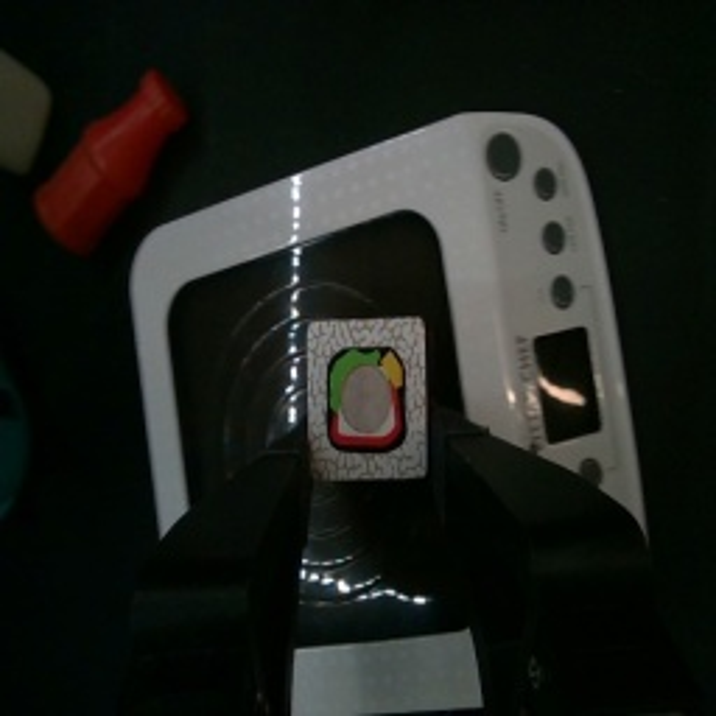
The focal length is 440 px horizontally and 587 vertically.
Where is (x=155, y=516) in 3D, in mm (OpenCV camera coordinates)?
(-98, 58, 216)

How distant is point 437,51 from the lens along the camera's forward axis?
7.39 inches

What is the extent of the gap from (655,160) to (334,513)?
6.37 inches

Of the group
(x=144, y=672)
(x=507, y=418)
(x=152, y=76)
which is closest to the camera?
(x=144, y=672)

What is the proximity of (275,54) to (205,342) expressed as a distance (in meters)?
0.11

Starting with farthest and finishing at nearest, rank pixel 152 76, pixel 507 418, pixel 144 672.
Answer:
pixel 152 76 → pixel 507 418 → pixel 144 672

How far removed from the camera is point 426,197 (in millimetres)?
158

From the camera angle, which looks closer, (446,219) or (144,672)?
(144,672)

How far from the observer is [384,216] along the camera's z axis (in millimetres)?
162

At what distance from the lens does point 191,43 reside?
8.48 inches

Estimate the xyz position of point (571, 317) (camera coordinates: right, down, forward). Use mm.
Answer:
(79, -12, 154)

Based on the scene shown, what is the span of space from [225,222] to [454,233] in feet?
0.30

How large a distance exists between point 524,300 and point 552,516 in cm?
8.8

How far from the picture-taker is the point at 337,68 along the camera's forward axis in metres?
0.20

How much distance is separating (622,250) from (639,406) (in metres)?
0.05

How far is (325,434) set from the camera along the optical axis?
12.8 cm

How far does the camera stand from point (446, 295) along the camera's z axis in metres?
0.16

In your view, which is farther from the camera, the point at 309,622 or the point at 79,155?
the point at 79,155

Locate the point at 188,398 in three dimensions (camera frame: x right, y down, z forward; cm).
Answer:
(-6.7, 1.1, 18.0)

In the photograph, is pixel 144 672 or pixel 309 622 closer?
pixel 144 672

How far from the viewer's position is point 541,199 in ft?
0.51

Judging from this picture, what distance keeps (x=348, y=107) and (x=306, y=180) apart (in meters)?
0.05

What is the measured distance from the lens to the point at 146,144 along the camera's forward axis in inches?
7.95
